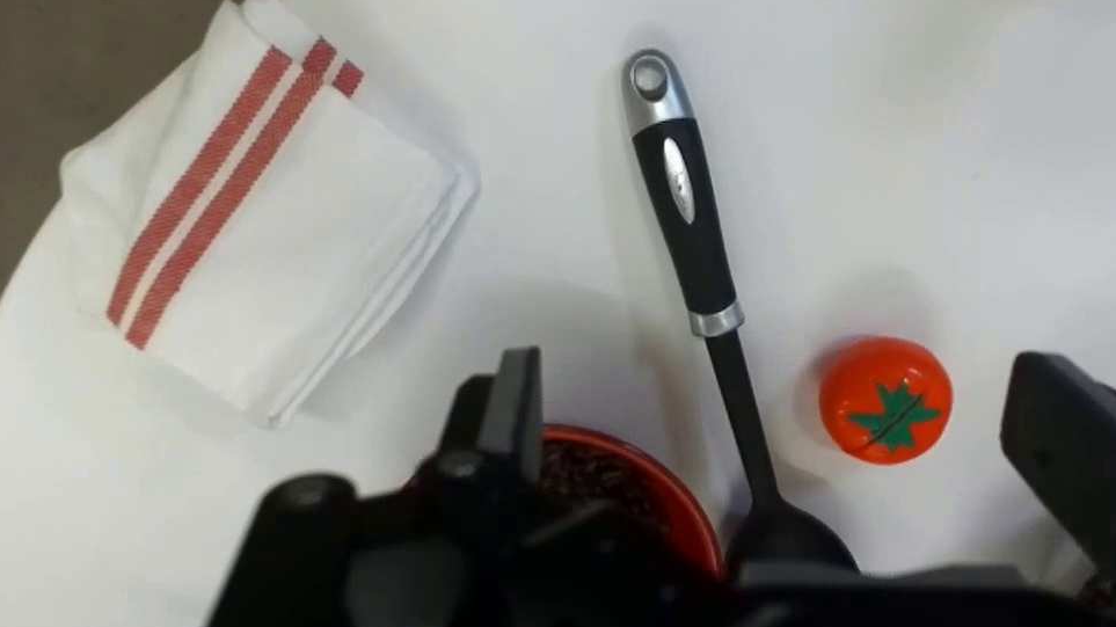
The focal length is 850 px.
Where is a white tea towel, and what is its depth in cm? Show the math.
Location: (301, 247)
Opposite edges: (132, 344), (369, 81)
Apparent size = sqrt((369 - 132)**2 + (344 - 81)**2) = 354 px
True size ~ 15.3 cm
Distance from the camera = focal length * true size / apparent size = 850 * 15.3 / 354 = 36.7 cm
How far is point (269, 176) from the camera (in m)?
0.36
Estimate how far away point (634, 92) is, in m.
0.37
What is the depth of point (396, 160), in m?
0.37
